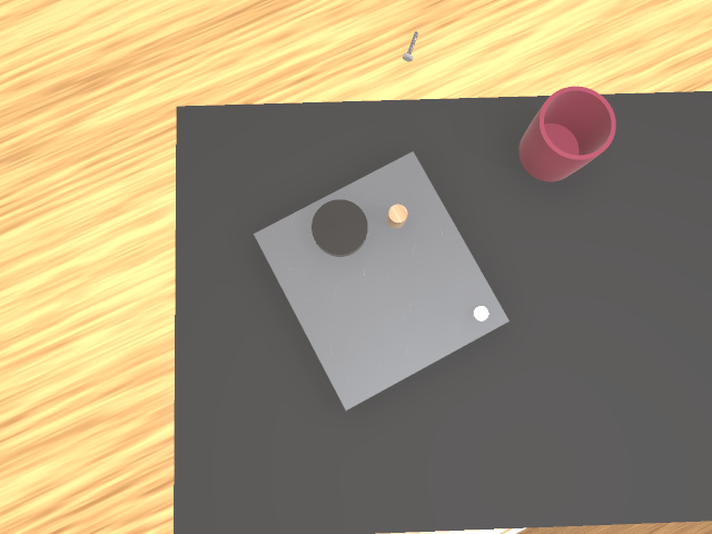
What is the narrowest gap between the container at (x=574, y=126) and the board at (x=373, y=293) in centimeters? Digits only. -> 8.5
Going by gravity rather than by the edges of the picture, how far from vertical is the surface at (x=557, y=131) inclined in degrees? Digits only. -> 89
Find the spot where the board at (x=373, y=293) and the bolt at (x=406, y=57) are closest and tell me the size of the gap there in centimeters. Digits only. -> 9.2
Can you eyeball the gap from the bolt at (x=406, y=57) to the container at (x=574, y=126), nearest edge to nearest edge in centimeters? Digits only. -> 12.4
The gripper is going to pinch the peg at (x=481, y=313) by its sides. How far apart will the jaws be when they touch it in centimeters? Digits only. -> 1.3
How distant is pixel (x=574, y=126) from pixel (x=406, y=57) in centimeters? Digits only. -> 16.5
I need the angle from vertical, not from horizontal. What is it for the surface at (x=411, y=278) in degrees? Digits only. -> 90
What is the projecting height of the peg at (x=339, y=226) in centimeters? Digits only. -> 1.2
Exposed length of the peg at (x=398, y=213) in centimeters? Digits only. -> 2.4
